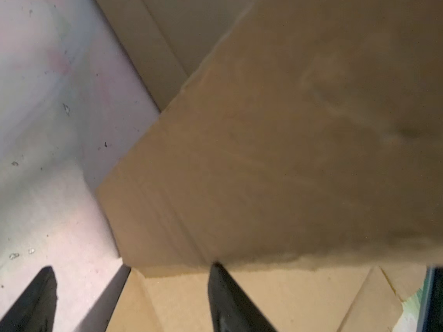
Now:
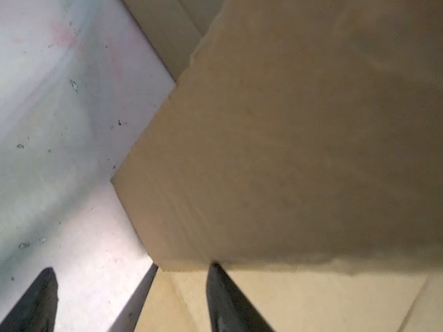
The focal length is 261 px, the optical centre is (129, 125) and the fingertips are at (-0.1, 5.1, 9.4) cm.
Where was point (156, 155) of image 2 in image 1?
[145, 170]
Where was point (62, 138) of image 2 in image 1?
[53, 157]
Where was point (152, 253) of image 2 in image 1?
[130, 262]
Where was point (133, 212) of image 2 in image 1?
[117, 225]
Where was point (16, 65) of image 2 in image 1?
[15, 88]
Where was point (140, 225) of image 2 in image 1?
[122, 236]
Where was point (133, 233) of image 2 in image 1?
[113, 246]
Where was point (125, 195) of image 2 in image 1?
[110, 209]
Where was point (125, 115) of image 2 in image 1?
[111, 138]
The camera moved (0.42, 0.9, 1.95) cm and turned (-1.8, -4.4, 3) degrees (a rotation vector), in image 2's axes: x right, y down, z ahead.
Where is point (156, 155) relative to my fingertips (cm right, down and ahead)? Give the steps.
Same point in image 1: (145, 170)
Lens distortion: small, but non-square pixels can throw off triangulation
Depth ≈ 10.6 cm
Right of the camera = (x - centre x) × depth / focal length = (156 - 129) × 10.6 / 261 = 1.1 cm
Down from the camera = (y - centre y) × depth / focal length = (155 - 125) × 10.6 / 261 = 1.2 cm
Offset = (right, down, depth) - fingertips = (1.1, 1.2, 10.6) - (-0.1, 5.1, 9.4) = (1.2, -3.9, 1.2) cm
Would closing now pinch that exact spot? no
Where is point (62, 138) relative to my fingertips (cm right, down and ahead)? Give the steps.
Same point in image 1: (53, 157)
Lens distortion: small
With the camera's turn undone = (53, 157) rotated by (1.8, 4.4, -3) degrees = (76, 152)
Parallax in x = 76 - 62 = 14 px
Pixels from centre = 76 - 129 = -53 px
Depth = (focal length × move right - pixels from centre × move ahead) / parallax = (261 × 0.42 - (-53) × 1.95) / 14 = (109.62 - (-103.35)) / 14 = 212.97 / 14 = 15.2 cm
Right of the camera = (x - centre x) × depth / focal length = (62 - 129) × 15.2 / 261 = -3.9 cm
Down from the camera = (y - centre y) × depth / focal length = (138 - 125) × 15.2 / 261 = 0.8 cm
Offset = (right, down, depth) - fingertips = (-3.9, 0.8, 15.2) - (-0.1, 5.1, 9.4) = (-3.8, -4.3, 5.8) cm
Would closing now pinch that exact spot? no
